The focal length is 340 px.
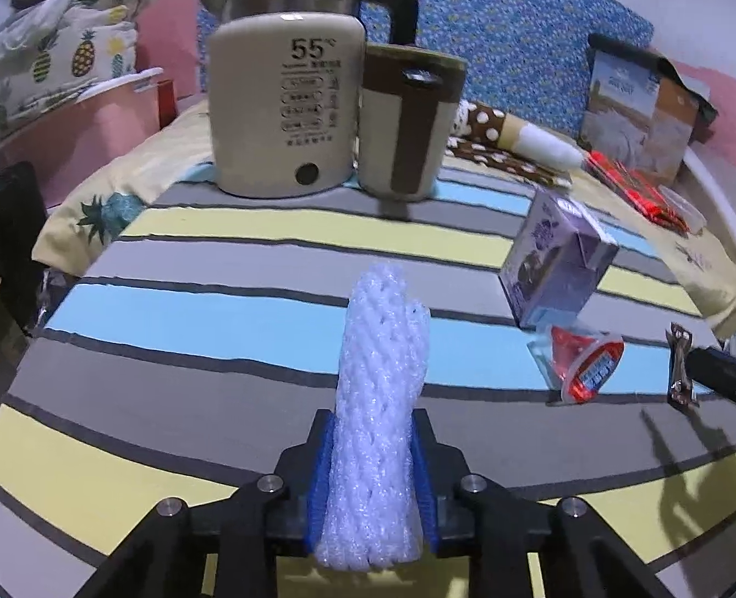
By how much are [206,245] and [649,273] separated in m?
0.42

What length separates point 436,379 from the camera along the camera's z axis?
15.3 centimetres

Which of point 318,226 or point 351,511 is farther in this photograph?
point 318,226

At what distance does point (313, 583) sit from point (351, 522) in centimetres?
3.7

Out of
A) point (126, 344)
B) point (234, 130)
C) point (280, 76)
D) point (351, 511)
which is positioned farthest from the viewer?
point (234, 130)

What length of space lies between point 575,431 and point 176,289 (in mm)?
231

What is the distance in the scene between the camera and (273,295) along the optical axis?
18.2 cm

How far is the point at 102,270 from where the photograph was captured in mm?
185

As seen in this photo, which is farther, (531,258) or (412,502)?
(531,258)

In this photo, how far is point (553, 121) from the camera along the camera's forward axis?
119.0 centimetres

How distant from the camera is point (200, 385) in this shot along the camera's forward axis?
0.14m

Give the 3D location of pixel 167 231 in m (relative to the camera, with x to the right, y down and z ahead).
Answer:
(-0.152, -0.054, 0.223)

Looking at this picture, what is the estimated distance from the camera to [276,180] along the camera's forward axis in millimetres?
262

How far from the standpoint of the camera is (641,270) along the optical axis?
27.7 cm

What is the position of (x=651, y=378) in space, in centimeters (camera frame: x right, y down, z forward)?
(19.2, 4.8, 16.5)

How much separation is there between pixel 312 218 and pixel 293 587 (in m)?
0.23

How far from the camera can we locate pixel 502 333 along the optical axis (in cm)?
18.0
